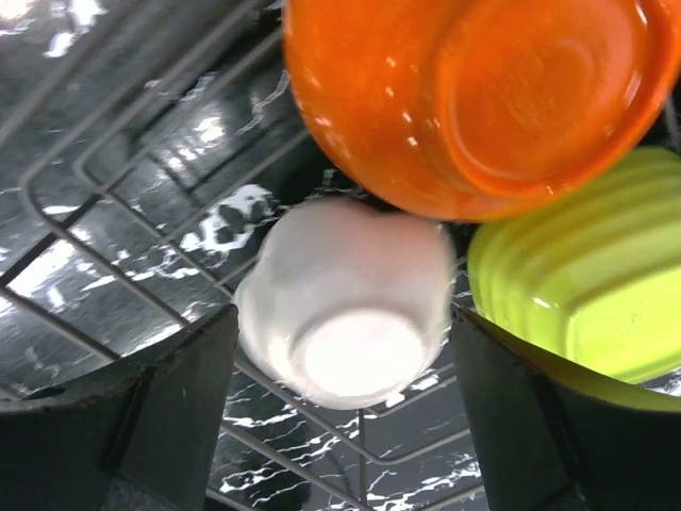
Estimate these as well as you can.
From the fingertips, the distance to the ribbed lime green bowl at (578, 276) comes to 87 millimeters.
